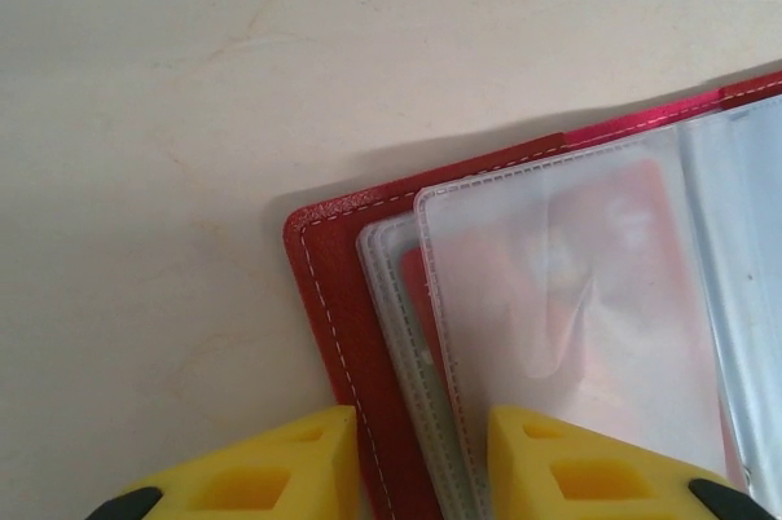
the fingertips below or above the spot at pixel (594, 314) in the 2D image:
Below.
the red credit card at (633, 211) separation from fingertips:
6 cm.
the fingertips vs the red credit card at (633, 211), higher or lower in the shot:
Lower.
